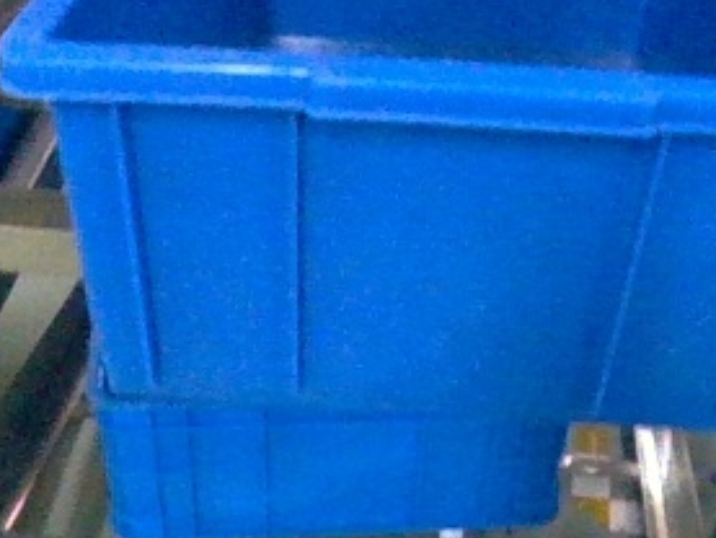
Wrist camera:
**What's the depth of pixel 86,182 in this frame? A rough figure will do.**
around 415 mm

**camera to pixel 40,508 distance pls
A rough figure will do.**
around 994 mm

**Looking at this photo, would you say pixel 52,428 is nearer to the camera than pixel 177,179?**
no

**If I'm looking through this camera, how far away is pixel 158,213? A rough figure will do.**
around 419 mm

